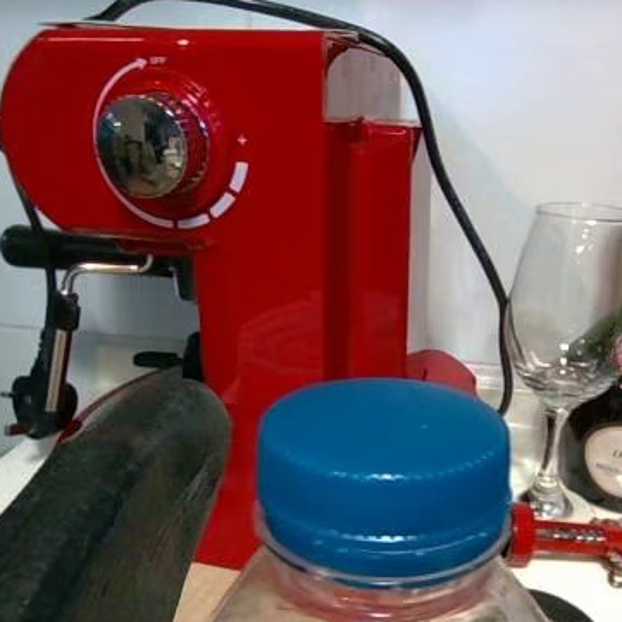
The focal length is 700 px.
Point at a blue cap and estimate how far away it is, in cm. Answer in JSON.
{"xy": [383, 472], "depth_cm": 8.2}
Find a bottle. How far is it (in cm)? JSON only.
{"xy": [614, 447], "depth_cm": 41.0}
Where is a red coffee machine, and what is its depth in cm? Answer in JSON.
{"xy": [235, 162], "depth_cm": 31.3}
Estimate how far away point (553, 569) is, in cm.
39.3
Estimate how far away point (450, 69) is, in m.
0.483
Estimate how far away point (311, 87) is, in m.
0.299
